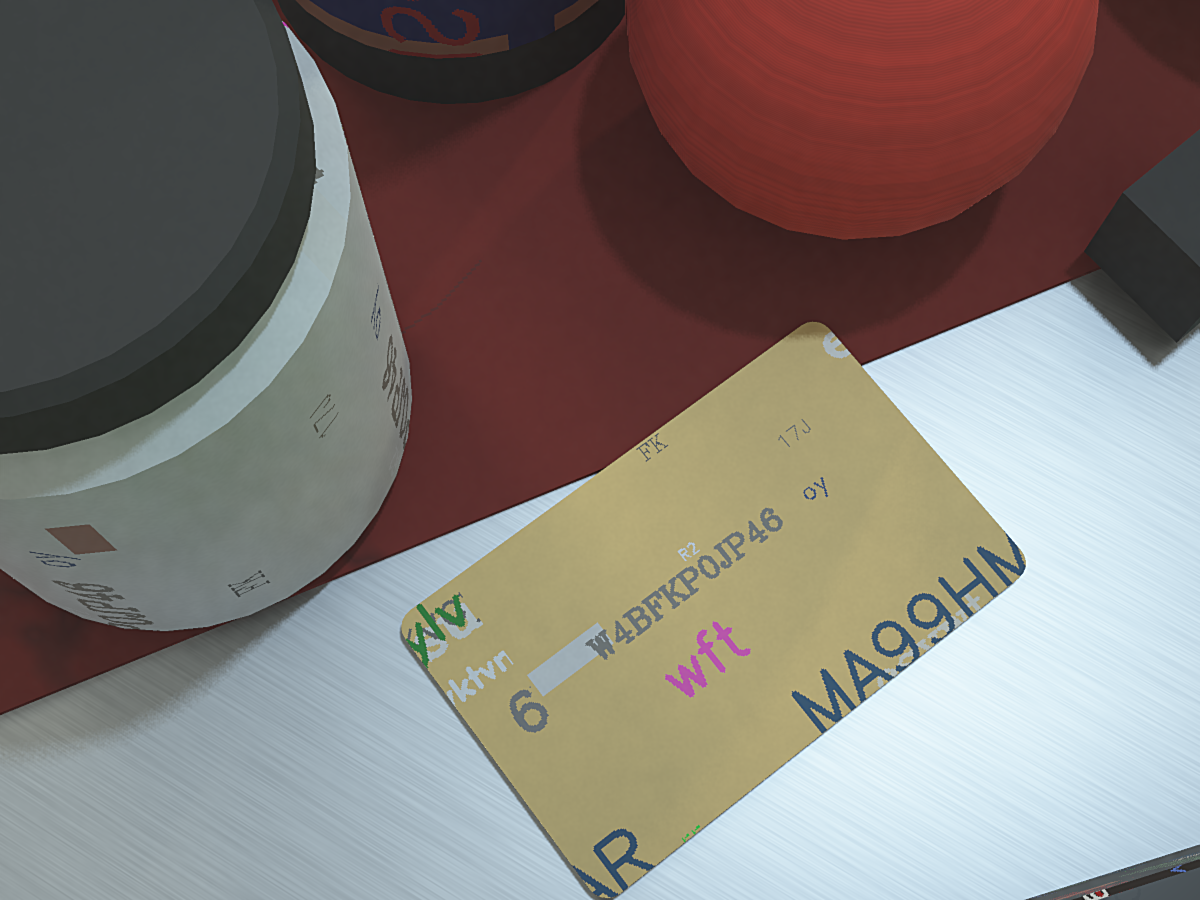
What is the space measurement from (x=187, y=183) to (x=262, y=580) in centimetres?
8.1

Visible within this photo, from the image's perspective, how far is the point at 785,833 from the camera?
0.824ft

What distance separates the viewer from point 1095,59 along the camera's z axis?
292 millimetres

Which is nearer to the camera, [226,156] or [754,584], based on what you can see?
[226,156]

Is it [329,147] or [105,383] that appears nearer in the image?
[105,383]

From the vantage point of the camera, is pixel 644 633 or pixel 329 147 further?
pixel 644 633

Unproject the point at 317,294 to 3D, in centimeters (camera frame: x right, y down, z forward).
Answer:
(-3.3, -1.8, 19.3)

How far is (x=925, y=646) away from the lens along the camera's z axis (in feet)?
0.85

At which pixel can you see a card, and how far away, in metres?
(710,605), 0.260 metres

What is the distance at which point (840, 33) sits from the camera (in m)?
0.22

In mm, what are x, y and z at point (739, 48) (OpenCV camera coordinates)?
(19, -56, 230)

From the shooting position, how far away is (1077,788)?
9.98 inches

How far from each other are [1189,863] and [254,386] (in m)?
0.12

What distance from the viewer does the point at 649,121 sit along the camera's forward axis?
0.29 m

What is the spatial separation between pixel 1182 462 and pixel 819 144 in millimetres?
86

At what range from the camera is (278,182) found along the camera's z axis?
17.7 centimetres

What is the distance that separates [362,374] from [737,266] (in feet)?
0.27

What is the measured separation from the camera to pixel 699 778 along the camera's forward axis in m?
0.25
